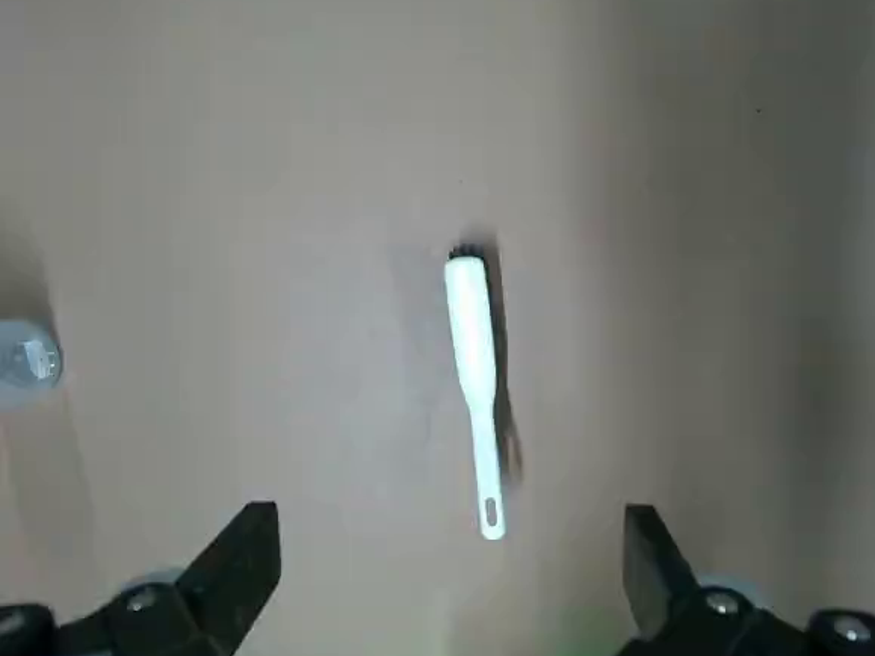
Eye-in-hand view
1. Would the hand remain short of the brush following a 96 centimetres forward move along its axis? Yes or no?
No.
